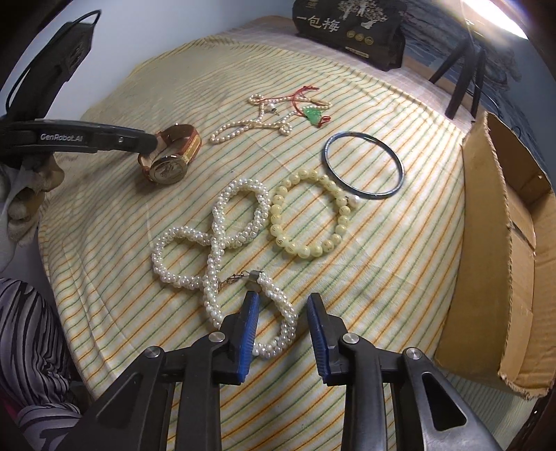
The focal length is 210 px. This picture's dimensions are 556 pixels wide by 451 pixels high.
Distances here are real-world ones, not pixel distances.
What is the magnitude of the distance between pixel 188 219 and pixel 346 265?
11.6 centimetres

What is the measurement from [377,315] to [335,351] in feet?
0.21

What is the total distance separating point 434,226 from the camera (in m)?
0.14

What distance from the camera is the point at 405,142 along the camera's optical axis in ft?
0.56

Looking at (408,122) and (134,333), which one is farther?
(408,122)

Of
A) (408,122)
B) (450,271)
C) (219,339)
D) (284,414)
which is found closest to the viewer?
(219,339)

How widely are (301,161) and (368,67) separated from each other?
262 millimetres

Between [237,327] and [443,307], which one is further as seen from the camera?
[443,307]

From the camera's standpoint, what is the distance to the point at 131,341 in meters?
0.12

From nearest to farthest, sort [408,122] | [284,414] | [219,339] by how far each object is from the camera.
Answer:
[219,339]
[284,414]
[408,122]

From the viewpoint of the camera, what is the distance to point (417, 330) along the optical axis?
4.43 inches

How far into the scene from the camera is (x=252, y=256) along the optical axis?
5.36 inches

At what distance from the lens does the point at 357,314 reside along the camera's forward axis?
12.1 centimetres

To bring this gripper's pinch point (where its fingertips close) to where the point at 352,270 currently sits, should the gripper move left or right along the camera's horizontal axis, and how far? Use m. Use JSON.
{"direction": "right", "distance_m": 0.045}

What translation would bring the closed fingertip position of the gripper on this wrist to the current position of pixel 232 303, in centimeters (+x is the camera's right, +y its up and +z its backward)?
(-3.0, -0.2, 0.3)

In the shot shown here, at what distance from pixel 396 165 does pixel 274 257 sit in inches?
5.20

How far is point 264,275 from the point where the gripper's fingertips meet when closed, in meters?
0.02

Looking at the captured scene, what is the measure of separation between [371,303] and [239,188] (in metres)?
0.12

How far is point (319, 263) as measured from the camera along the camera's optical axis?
133 mm

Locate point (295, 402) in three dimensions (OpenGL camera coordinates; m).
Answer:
(0.010, -0.098, -0.102)

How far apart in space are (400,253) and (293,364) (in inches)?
3.99

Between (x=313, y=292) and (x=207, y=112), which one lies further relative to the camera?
(x=207, y=112)

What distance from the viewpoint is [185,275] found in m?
0.13

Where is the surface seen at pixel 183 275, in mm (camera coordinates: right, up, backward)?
(-65, -23, -132)

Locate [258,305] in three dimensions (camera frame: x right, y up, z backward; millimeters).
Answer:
(-12, -36, -115)

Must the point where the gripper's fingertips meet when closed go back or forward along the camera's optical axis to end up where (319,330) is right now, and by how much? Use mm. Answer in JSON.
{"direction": "back", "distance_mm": 45}

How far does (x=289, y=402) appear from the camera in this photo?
0.10m
